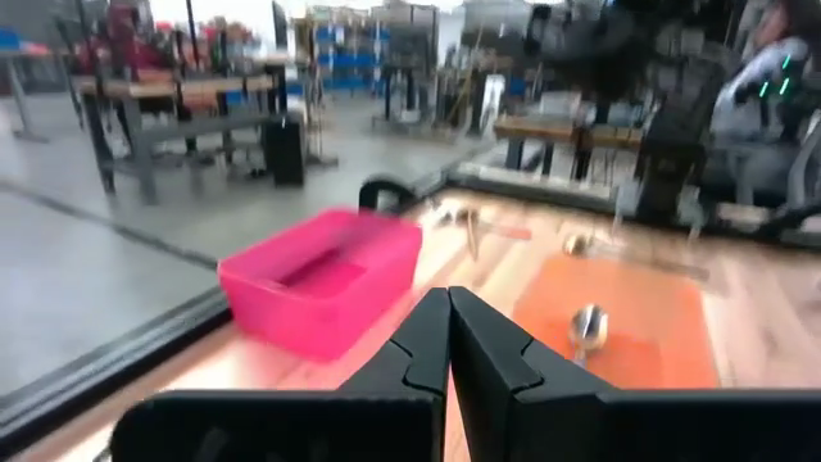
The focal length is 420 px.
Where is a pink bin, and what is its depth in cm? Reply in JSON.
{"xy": [312, 284], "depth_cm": 45.8}
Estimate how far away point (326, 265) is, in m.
0.498
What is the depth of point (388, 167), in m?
4.272
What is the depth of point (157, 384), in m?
0.317
